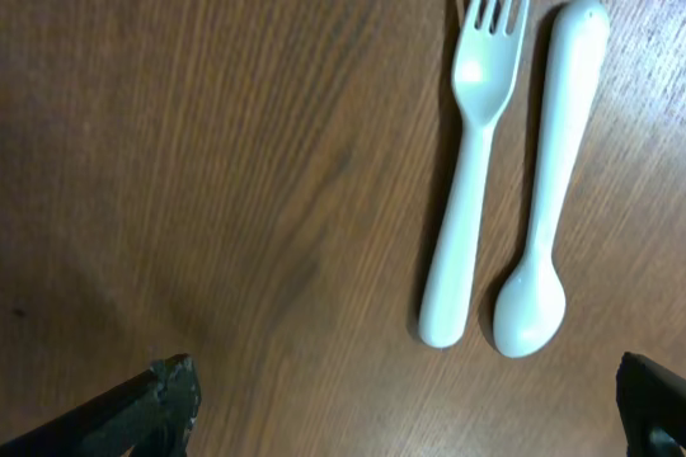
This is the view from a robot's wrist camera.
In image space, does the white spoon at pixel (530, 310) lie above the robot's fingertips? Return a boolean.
true
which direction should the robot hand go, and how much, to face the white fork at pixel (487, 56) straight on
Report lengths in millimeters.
33 millimeters right and 65 millimeters up
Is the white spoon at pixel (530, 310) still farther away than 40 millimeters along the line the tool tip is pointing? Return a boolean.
true
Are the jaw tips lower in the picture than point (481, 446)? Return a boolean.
false
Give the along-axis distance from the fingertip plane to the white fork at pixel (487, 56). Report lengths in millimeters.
approx. 97 millimeters
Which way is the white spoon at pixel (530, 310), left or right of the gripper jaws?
right
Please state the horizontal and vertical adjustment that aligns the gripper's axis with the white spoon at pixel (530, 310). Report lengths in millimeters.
61 millimeters right and 43 millimeters down
